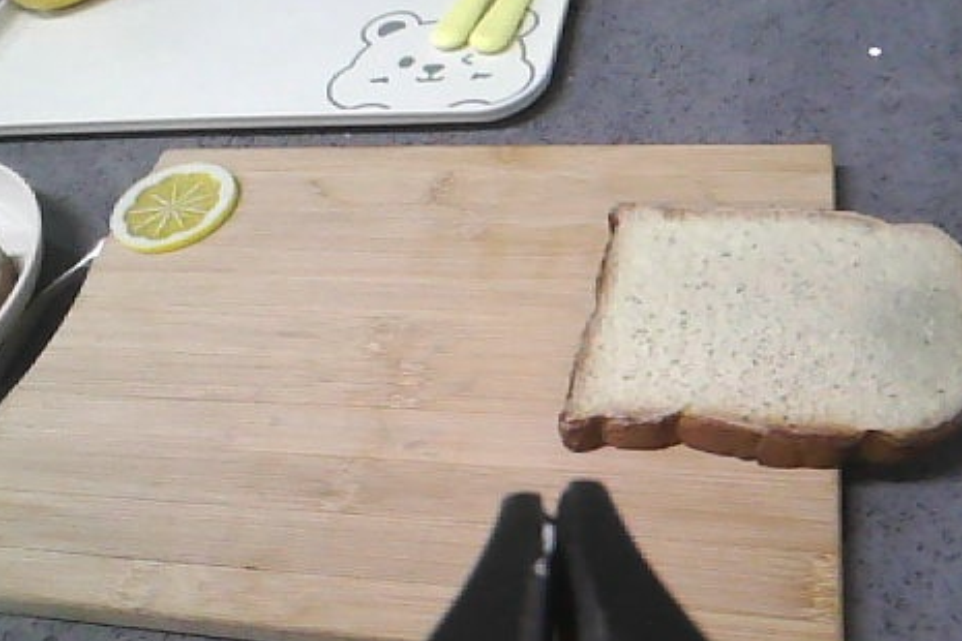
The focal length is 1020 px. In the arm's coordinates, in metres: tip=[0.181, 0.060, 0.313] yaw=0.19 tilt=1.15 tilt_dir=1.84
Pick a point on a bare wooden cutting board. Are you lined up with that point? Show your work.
Bare wooden cutting board: at (269, 435)
Going straight down, the gripper lands: below the image
Gap right in the image: about -0.143 m
Gap up in the image: about 0.171 m
Image right, in the arm's axes = (cos(yaw), sin(yaw)) = (cos(0.19), sin(0.19)) = (0.982, 0.189)
Image up, in the arm's axes = (-sin(yaw), cos(yaw)) = (-0.189, 0.982)
Move = gap right * image right + gap up * image up = -0.143 * (0.982, 0.189) + 0.171 * (-0.189, 0.982) = (-0.173, 0.141) m
New position = tip + move = (0.181, 0.060) + (-0.173, 0.141) = (0.008, 0.201) m
Distance to move = sqrt((-0.173)^2 + 0.141^2) = 0.223 m
Lined up (within 0.02 m)? 0.223 >= 0.02, so no
